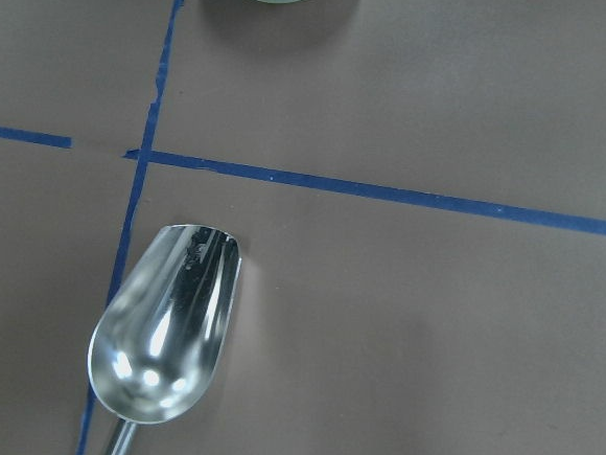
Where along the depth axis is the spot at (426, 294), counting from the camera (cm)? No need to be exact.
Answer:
35 centimeters
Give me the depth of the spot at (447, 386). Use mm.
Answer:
343 millimeters
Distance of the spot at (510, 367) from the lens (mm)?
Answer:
337 millimeters
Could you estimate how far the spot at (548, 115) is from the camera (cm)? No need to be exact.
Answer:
35 centimeters
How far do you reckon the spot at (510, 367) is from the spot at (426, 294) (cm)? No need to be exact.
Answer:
7 centimeters
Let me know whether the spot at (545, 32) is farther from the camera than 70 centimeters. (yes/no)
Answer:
no
